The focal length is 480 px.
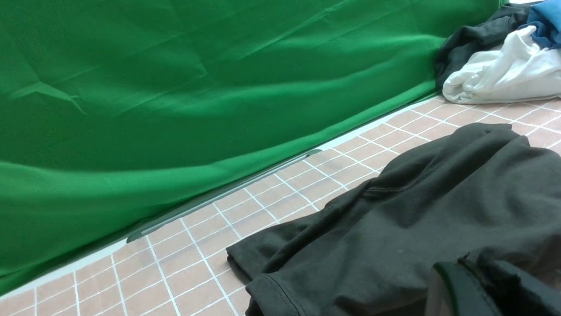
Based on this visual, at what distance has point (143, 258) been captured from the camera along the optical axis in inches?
23.01

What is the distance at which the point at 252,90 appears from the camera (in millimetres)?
674

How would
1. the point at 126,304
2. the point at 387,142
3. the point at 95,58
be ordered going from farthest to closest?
the point at 387,142, the point at 95,58, the point at 126,304

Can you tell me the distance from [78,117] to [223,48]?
0.20 metres

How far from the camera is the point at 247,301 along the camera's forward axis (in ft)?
1.52

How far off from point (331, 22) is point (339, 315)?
18.79 inches

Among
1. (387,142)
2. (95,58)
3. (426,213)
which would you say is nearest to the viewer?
(426,213)

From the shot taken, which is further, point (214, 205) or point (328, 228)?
point (214, 205)

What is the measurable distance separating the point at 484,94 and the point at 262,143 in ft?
1.06

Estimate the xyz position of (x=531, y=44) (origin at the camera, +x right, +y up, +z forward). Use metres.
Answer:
(0.338, 0.153, 0.659)

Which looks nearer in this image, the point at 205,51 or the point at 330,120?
the point at 205,51

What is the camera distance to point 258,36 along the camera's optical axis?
660mm

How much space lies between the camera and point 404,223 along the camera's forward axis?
1.440 feet

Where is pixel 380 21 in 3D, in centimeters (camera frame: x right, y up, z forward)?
(14.8, 20.3, 73.1)

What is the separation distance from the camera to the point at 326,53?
0.70 metres

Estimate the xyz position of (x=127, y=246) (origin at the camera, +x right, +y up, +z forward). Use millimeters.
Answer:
(-196, -113, 622)

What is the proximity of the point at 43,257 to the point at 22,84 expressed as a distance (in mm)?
218

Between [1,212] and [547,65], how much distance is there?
70.9 centimetres

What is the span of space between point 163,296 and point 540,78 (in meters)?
0.55

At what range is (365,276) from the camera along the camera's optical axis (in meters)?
0.35

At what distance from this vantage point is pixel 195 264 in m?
0.55

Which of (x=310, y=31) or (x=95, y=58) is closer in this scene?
(x=95, y=58)

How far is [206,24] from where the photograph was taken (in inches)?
24.78
